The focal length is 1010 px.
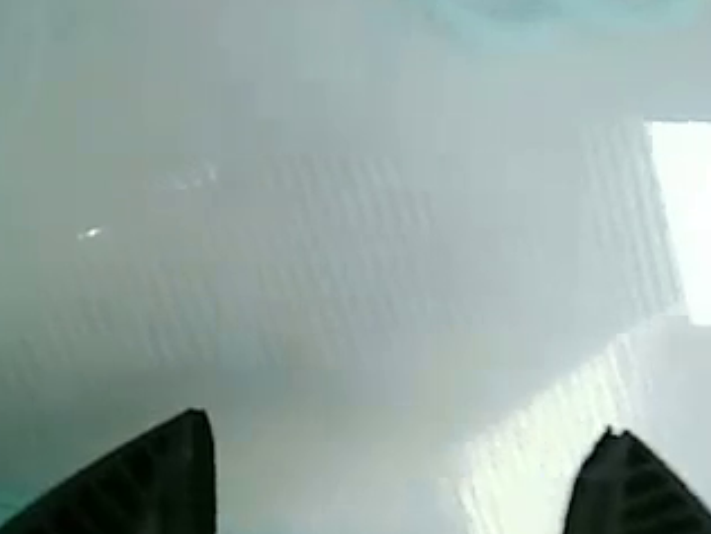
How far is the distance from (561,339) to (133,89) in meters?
0.077

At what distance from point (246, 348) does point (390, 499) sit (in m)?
0.032

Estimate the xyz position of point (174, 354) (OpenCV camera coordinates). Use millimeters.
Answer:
(-25, 12, 140)

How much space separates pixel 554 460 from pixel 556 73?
0.202 ft

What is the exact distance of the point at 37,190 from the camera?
0.445 feet

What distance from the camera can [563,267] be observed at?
0.542ft

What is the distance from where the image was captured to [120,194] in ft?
0.459

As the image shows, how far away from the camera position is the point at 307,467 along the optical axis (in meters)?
0.146

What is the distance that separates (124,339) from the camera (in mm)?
138

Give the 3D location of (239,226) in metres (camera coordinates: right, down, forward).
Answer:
(-0.017, -0.006, 0.146)

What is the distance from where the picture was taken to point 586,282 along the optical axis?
0.166 metres

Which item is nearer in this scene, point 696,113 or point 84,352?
point 84,352

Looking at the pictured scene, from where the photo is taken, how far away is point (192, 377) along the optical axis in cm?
14.1

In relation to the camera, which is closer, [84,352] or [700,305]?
[84,352]

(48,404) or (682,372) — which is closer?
(48,404)

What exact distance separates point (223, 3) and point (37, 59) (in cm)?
2.8

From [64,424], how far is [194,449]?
0.080 feet

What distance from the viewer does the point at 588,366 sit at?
0.542ft

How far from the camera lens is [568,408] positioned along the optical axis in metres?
0.163

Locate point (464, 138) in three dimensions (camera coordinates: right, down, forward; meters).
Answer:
(0.017, -0.020, 0.161)

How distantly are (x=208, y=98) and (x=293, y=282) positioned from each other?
29 mm
